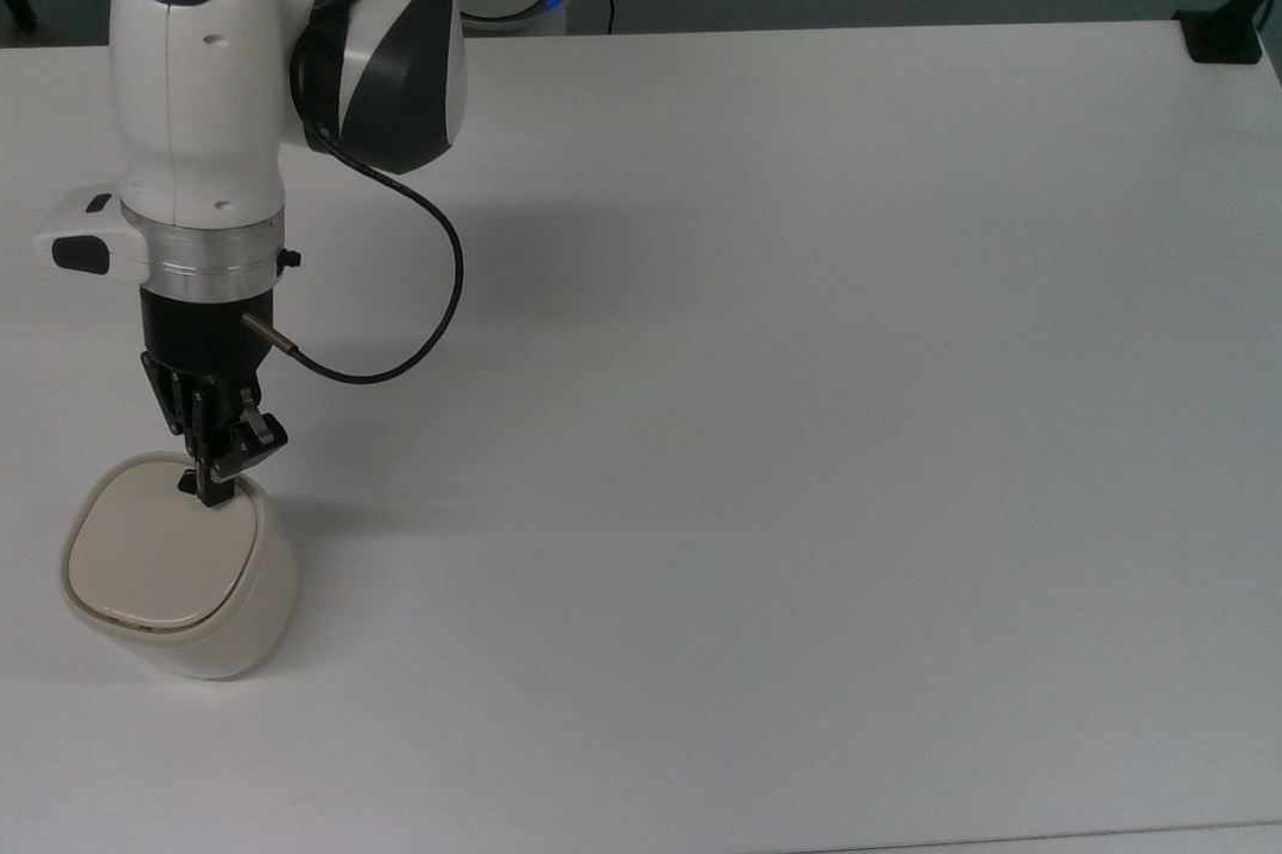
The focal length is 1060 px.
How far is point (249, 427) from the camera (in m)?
0.65
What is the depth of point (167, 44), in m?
0.51
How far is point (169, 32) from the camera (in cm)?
50.3
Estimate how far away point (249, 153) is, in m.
0.55
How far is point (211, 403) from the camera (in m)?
0.66
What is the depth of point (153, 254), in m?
0.57
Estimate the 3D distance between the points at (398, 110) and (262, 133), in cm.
8.3
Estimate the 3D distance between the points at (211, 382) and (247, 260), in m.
0.10
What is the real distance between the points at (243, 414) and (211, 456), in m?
0.06
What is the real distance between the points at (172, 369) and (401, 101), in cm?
20.8
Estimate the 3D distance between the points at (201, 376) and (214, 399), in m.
0.03
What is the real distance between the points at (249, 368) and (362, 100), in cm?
17.4
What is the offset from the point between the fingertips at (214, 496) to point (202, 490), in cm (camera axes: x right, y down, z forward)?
-0.2, -0.5, -1.7
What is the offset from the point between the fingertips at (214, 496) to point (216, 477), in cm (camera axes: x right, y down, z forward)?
1.2, -1.5, -3.0
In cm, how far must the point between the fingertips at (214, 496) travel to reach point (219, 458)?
5.4
